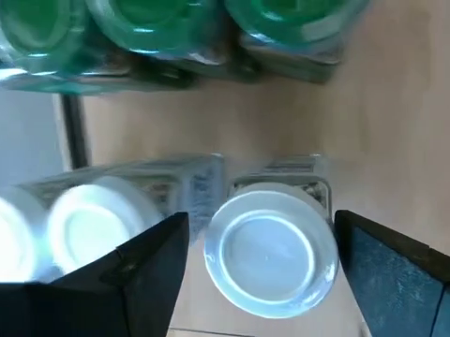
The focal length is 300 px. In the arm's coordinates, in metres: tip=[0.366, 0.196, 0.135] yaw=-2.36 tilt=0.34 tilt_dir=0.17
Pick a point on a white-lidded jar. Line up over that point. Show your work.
White-lidded jar: pixel (270, 248)
Spot straight below the gripper: (264, 224)
Offset right in the image ≈ 0.005 m
Offset up in the image ≈ -0.002 m
Image right, in the arm's axes = (cos(yaw), sin(yaw)) = (cos(-2.36), sin(-2.36)) = (-0.710, -0.704)
Image up, in the arm's axes = (-sin(yaw), cos(yaw)) = (0.704, -0.710)
Move = offset right · image right + offset up · image up = 0.005 · (-0.710, -0.704) + (-0.002) · (0.704, -0.710) = (-0.005, -0.002) m
New position = tip + move = (0.366, 0.196) + (-0.005, -0.002) = (0.361, 0.194) m
Distance to move = √((-0.005)² + (-0.002)²) = 0.005 m
Lined up before moving (within 0.02 m)? 0.005 < 0.02, so yes
